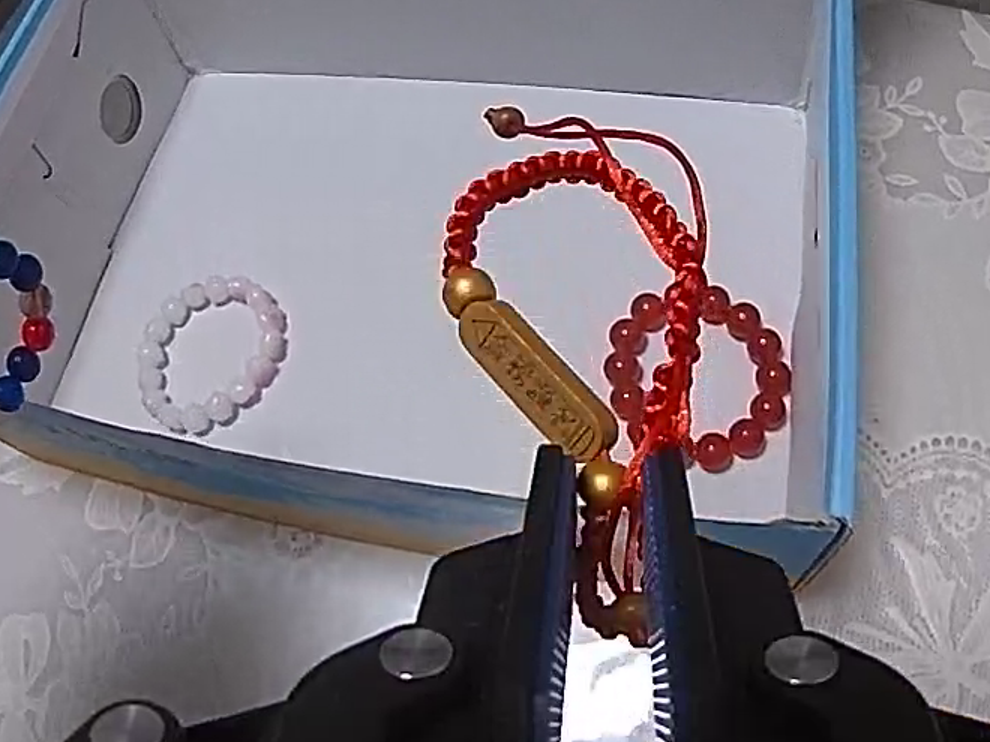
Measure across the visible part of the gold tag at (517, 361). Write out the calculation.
Real size: about 3.0 cm
Opposite edges: (465, 308), (607, 453)
Size in the image = sqrt((607 - 465)^2 + (453 - 308)^2) = 203 px
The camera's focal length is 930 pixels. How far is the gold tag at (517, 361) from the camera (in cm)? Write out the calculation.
Depth = focal length * real size / size in the image = 930 * 3.0 / 203 = 13.7 cm
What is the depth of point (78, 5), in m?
0.356
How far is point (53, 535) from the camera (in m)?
0.337
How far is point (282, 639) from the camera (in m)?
0.317
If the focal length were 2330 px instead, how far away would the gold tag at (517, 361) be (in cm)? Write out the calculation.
Depth = focal length * real size / size in the image = 2330 * 3.0 / 203 = 34.4 cm
